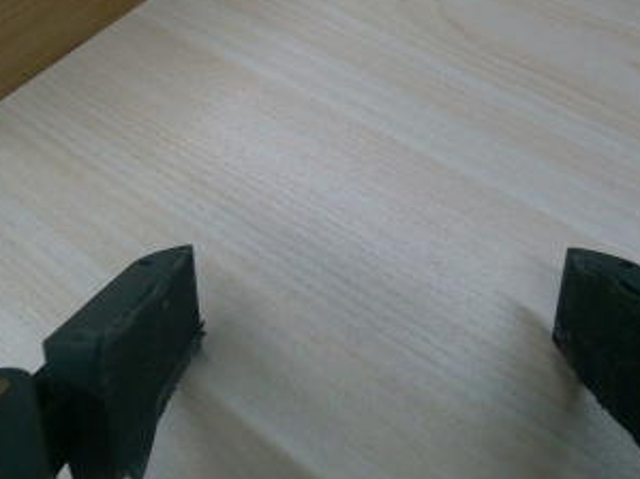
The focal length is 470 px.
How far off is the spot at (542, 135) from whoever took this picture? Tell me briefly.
Roughly 12.9 cm.
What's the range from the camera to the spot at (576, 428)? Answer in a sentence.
Its depth is about 9.1 cm.
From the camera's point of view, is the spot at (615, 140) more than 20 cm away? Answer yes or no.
no
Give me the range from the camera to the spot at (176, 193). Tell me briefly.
Depth: 12.3 cm.
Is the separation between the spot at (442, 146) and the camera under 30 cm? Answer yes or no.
yes
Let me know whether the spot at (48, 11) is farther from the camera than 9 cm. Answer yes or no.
yes
